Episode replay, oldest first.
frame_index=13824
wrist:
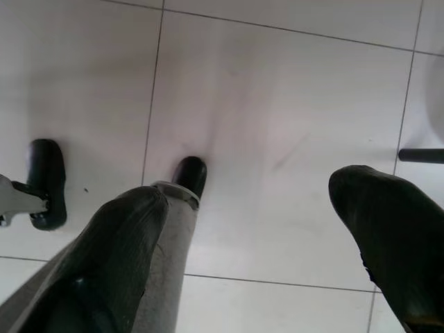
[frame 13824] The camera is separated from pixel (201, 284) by 64.1 cm.
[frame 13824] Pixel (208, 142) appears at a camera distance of 61.1 cm.
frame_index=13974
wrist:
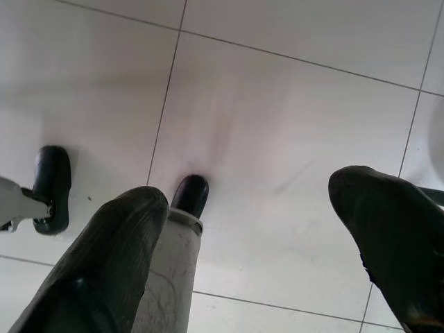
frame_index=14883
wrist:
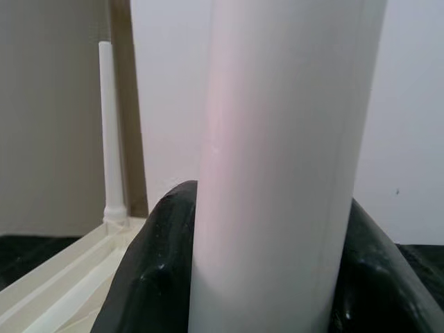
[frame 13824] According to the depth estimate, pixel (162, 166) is 61.0 cm from the camera.
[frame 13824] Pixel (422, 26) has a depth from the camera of 63.3 cm.
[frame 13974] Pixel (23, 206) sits 49.5 cm from the camera.
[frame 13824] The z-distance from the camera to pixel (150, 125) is 60.2 cm.
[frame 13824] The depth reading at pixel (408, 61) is 63.5 cm.
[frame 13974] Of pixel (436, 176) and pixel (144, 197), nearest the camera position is pixel (144, 197).
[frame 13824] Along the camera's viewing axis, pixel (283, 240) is 64.2 cm out.
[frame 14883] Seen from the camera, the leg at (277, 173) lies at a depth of 5.5 cm.
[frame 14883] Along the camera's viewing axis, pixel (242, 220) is 5.6 cm out.
